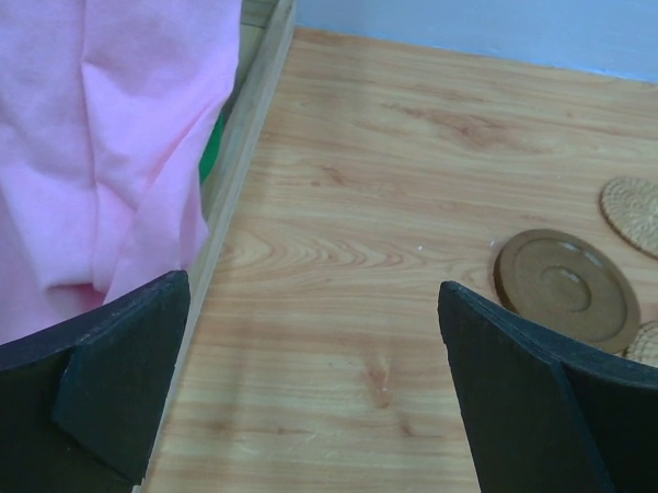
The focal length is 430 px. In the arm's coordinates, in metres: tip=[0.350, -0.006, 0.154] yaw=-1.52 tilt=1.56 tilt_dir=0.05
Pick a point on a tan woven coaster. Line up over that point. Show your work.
Tan woven coaster: at (630, 197)
Where the gripper would land: (285, 409)
Error right in the image ≈ 0.317 m
Error up in the image ≈ 0.213 m
Image right, in the arm's axes = (cos(yaw), sin(yaw)) = (cos(-1.52), sin(-1.52)) = (0.051, -0.999)
Image up, in the arm's axes = (-sin(yaw), cos(yaw)) = (0.999, 0.051)
Move = error right * image right + error up * image up = 0.317 * (0.051, -0.999) + 0.213 * (0.999, 0.051) = (0.229, -0.306) m
Goal = tip + move = (0.350, -0.006) + (0.229, -0.306) = (0.579, -0.312) m
Distance to move = sqrt(0.229^2 + (-0.306)^2) = 0.382 m
Lined up to begin with (within 0.02 m)? 0.382 >= 0.02, so no
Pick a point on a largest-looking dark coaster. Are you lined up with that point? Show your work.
Largest-looking dark coaster: at (554, 279)
Where the gripper would land: (285, 409)
Error right in the image ≈ 0.205 m
Error up in the image ≈ 0.109 m
Image right, in the arm's axes = (cos(yaw), sin(yaw)) = (cos(-1.52), sin(-1.52)) = (0.051, -0.999)
Image up, in the arm's axes = (-sin(yaw), cos(yaw)) = (0.999, 0.051)
Move = error right * image right + error up * image up = 0.205 * (0.051, -0.999) + 0.109 * (0.999, 0.051) = (0.119, -0.199) m
Goal = tip + move = (0.350, -0.006) + (0.119, -0.199) = (0.469, -0.205) m
Distance to move = sqrt(0.119^2 + (-0.199)^2) = 0.232 m
Lined up (within 0.02 m)? 0.232 >= 0.02, so no
